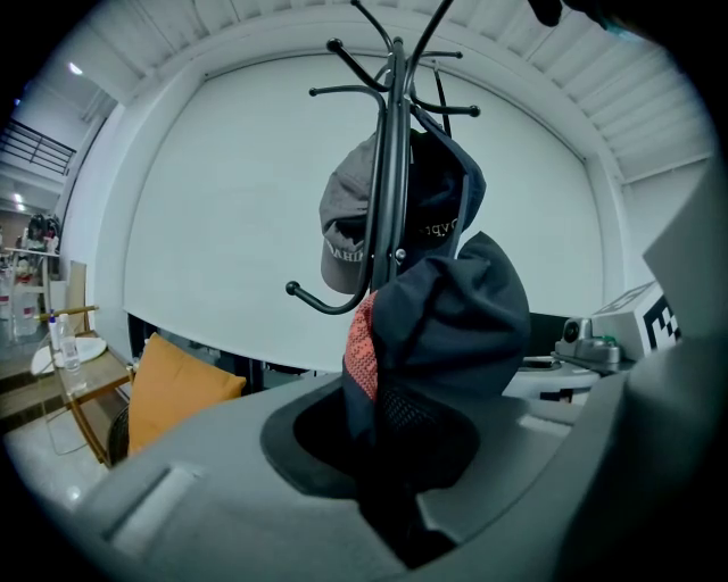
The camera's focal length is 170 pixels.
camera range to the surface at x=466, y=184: 0.147 m.
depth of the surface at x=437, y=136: 0.160 m.
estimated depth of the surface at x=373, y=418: 0.086 m.
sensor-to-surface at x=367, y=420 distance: 0.084 m.
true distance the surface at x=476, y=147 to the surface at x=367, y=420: 1.064 m.
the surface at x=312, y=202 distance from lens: 0.560 m.
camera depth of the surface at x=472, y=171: 0.150 m.
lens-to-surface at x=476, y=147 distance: 0.601 m.
